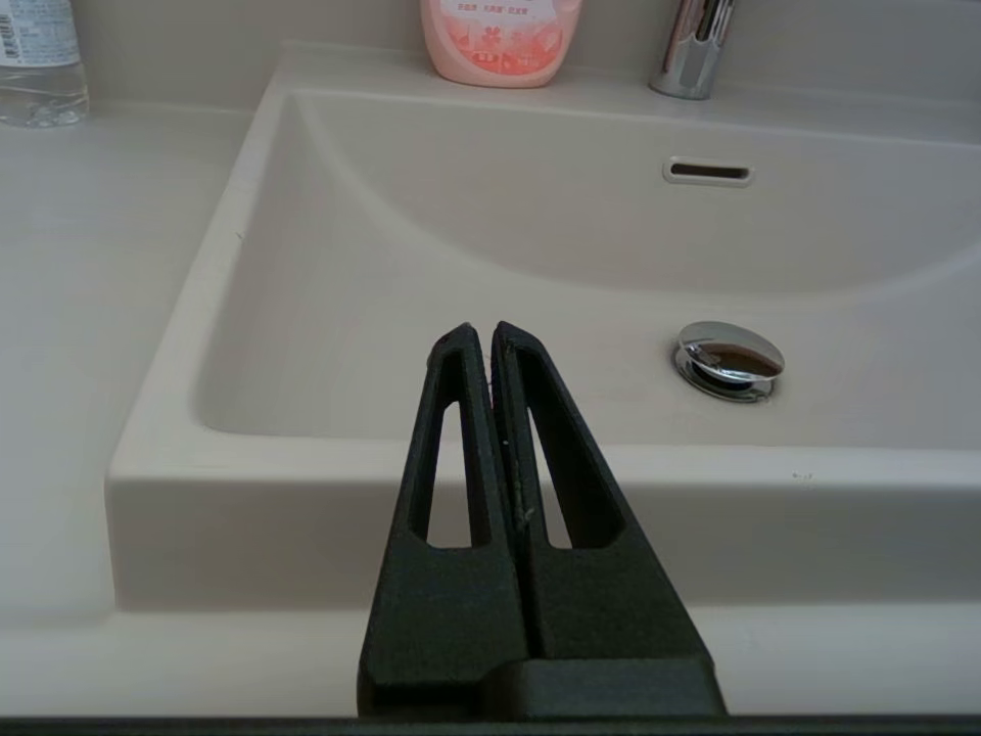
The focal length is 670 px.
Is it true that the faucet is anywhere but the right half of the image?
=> no
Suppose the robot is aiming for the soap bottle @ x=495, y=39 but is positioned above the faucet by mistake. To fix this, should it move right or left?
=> left
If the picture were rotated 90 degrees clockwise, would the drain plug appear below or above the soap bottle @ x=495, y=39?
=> below
